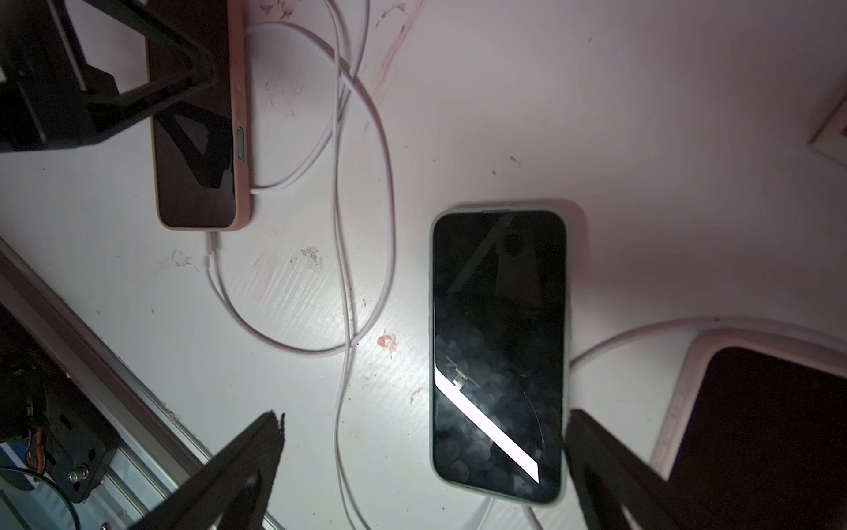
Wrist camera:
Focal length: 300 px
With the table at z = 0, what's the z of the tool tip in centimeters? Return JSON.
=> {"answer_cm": 8.7}
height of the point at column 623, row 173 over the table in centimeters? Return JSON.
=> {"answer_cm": 0.0}
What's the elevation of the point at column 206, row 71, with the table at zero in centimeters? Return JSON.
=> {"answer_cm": 4.4}
